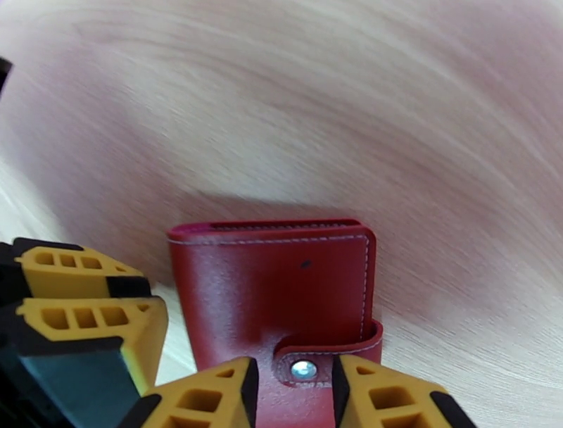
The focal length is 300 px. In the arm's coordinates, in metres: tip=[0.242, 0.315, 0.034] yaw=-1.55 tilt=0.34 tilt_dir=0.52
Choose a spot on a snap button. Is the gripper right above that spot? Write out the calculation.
Snap button: pixel (303, 369)
Where the gripper would land: (303, 354)
Error right in the image ~ 0.000 m
Error up in the image ~ -0.008 m
Image right, in the arm's axes = (cos(yaw), sin(yaw)) = (cos(-1.55), sin(-1.55)) = (0.021, -1.000)
Image up, in the arm's axes = (-sin(yaw), cos(yaw)) = (1.000, 0.021)
Move = error right * image right + error up * image up = 0.000 * (0.021, -1.000) + (-0.008) * (1.000, 0.021) = (-0.008, 0.000) m
Target = tip + move = (0.242, 0.315) + (-0.008, 0.000) = (0.234, 0.315) m
Length of the move = sqrt((-0.008)**2 + 0.000**2) = 0.008 m
Lined up (within 0.02 m)? 0.008 < 0.02, so yes
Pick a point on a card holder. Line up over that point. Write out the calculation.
Card holder: pixel (275, 282)
Where the gripper would land: (303, 354)
Error right in the image ~ -0.009 m
Error up in the image ~ 0.026 m
Image right, in the arm's axes = (cos(yaw), sin(yaw)) = (cos(-1.55), sin(-1.55)) = (0.021, -1.000)
Image up, in the arm's axes = (-sin(yaw), cos(yaw)) = (1.000, 0.021)
Move = error right * image right + error up * image up = -0.009 * (0.021, -1.000) + 0.026 * (1.000, 0.021) = (0.026, 0.010) m
Target = tip + move = (0.242, 0.315) + (0.026, 0.010) = (0.268, 0.325) m
Length of the move = sqrt(0.026**2 + 0.010**2) = 0.028 m
Lined up before moving (within 0.02 m)? 0.028 >= 0.02, so no
